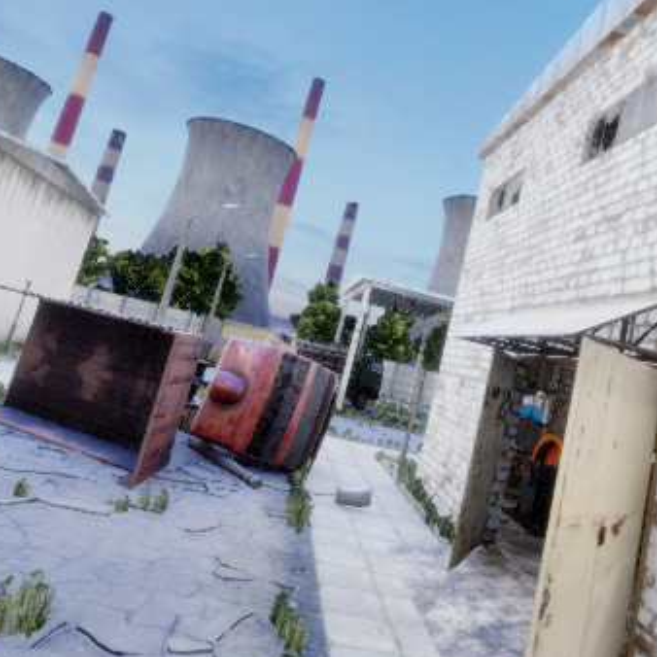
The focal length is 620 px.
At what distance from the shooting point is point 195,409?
20.9 m

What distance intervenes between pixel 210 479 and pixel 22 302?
18.5 metres

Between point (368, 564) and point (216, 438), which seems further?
point (216, 438)

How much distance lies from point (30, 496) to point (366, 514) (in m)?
7.20

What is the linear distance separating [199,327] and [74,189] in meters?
28.6

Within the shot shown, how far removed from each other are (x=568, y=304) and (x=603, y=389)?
204 inches

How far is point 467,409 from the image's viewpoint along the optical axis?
16200 mm

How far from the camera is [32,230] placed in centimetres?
3021

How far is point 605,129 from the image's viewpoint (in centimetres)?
1546

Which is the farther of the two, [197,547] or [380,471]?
[380,471]

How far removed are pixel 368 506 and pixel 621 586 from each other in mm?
8500

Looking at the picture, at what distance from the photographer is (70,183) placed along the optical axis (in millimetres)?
32725

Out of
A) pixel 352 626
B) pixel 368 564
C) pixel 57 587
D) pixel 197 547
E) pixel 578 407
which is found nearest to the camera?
pixel 578 407

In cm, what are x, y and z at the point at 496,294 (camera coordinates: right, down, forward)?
(445, -93, 1585)

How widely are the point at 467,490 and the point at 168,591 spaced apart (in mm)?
4947

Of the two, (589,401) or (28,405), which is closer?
(589,401)

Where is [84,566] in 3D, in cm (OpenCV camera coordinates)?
(-317, 310, 935)

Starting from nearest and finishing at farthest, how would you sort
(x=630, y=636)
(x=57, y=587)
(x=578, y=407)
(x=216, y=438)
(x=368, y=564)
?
(x=578, y=407), (x=630, y=636), (x=57, y=587), (x=368, y=564), (x=216, y=438)

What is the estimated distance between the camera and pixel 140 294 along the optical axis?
192 feet

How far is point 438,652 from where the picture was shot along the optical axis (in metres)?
8.88

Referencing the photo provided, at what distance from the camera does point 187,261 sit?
5699 cm

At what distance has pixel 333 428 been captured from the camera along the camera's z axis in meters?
29.5

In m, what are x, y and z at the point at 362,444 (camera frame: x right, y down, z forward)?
(1.62, 4.73, 27.27)
